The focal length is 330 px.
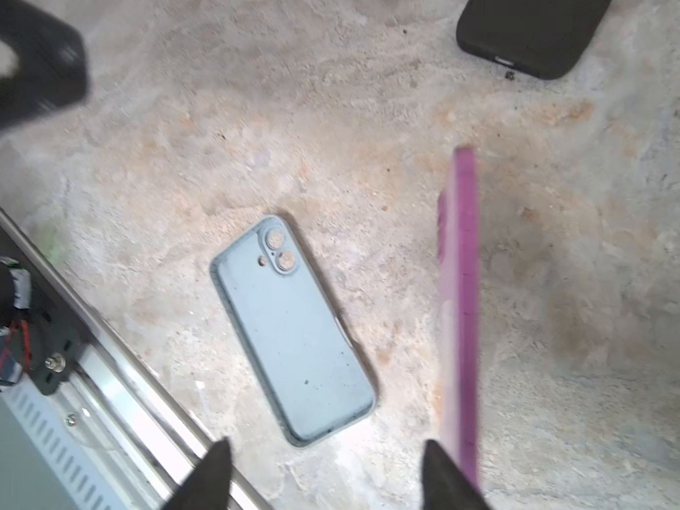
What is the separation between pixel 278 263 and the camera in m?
0.248

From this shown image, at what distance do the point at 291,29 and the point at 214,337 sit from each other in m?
0.233

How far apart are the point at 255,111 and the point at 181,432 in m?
0.248

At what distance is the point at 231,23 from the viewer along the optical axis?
276 mm

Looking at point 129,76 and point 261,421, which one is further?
point 129,76

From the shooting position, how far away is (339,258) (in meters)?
0.238

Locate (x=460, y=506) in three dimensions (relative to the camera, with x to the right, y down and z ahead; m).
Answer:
(0.025, 0.048, 0.067)

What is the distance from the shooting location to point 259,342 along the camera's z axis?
0.246 m

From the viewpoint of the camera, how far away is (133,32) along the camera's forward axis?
0.986 feet

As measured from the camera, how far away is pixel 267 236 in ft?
0.829

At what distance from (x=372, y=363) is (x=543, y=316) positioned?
10.8 centimetres

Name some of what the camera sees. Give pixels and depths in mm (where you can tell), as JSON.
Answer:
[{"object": "blue phone case", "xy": [292, 331], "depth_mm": 240}, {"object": "pink phone", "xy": [459, 286]}]

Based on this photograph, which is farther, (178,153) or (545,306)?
(178,153)

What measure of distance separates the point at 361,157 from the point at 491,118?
0.086 m

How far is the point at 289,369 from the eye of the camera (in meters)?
0.238

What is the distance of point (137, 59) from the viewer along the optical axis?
0.975ft

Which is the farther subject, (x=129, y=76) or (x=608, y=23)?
(x=129, y=76)

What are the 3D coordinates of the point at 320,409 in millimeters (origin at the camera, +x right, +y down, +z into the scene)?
(-14, 103, 230)
